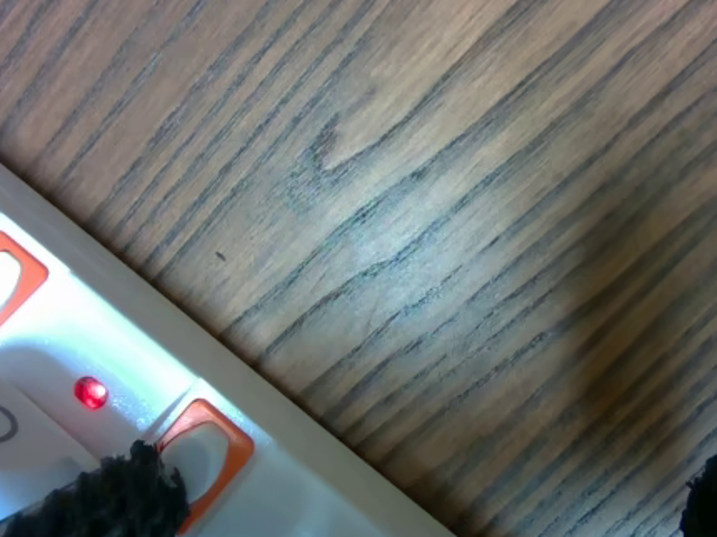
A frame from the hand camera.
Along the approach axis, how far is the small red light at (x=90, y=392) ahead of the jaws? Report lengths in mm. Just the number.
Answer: 12
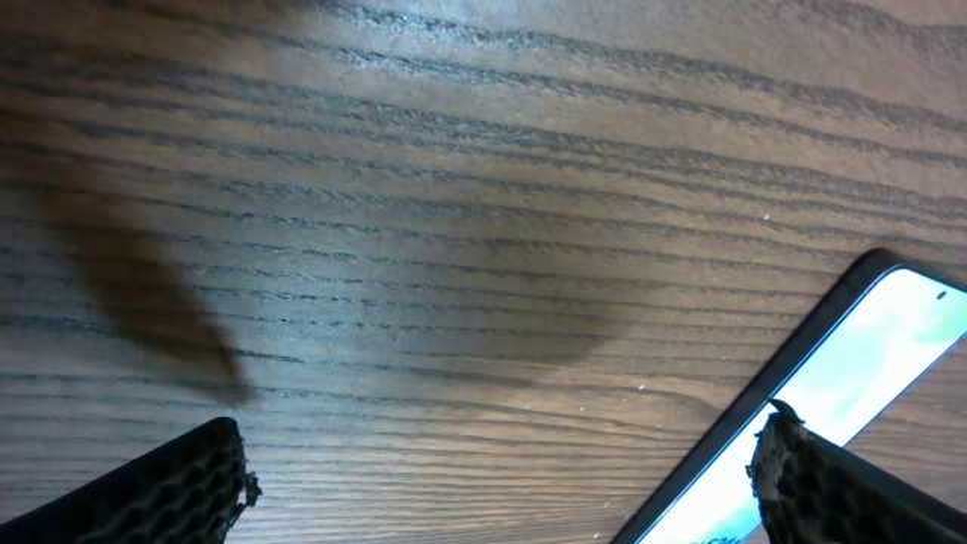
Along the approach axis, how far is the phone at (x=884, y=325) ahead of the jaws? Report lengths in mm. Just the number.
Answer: 62
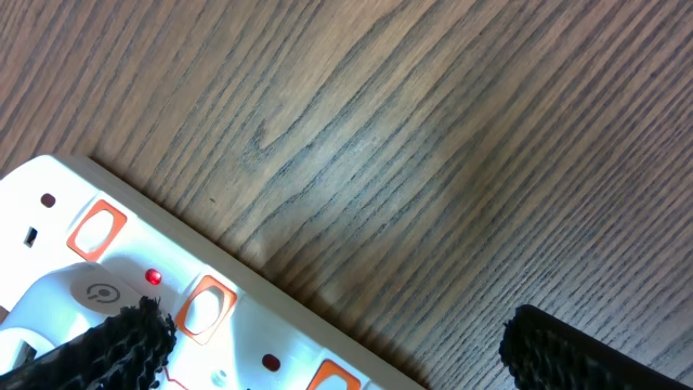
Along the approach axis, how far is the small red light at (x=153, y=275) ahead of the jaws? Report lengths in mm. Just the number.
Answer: 34
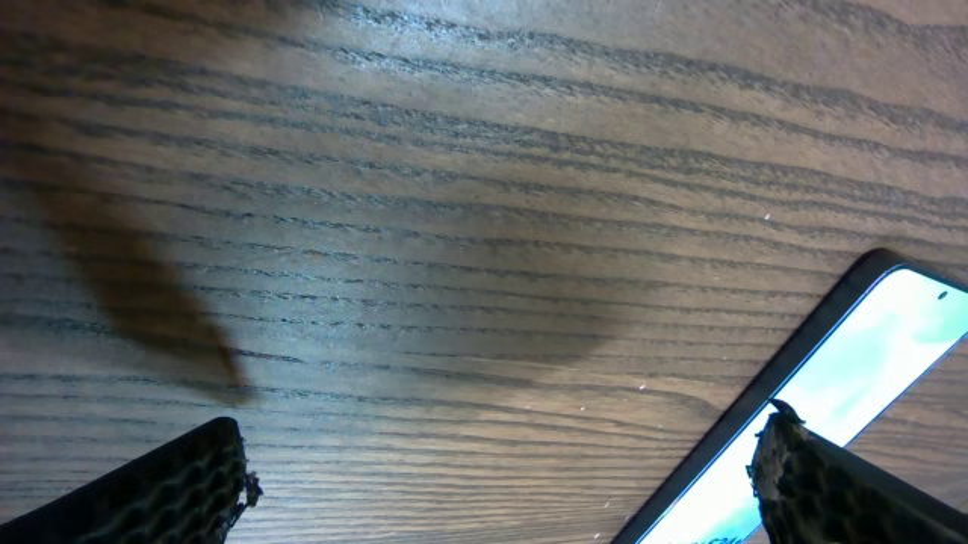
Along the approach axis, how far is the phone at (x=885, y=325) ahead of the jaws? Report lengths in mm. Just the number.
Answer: 62
